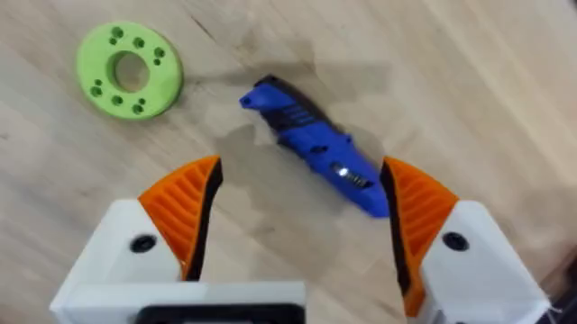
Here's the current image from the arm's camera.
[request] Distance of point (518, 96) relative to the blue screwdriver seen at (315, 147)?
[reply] 270 millimeters
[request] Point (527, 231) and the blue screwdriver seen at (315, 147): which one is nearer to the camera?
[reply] the blue screwdriver seen at (315, 147)
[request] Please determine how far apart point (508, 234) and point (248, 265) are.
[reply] 347 millimeters
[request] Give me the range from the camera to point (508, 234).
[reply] 442 millimeters
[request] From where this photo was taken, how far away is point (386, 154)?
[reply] 388 millimeters
